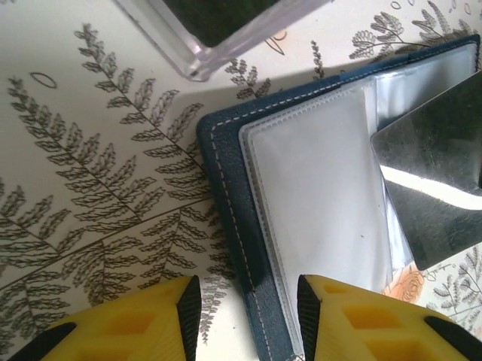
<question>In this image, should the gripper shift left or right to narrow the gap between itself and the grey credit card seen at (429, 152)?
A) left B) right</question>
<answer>B</answer>
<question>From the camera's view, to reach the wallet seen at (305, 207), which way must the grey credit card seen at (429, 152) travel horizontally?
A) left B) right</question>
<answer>A</answer>
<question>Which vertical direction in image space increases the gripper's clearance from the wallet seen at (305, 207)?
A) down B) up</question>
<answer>A</answer>
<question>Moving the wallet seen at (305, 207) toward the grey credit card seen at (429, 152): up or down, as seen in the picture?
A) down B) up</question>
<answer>B</answer>
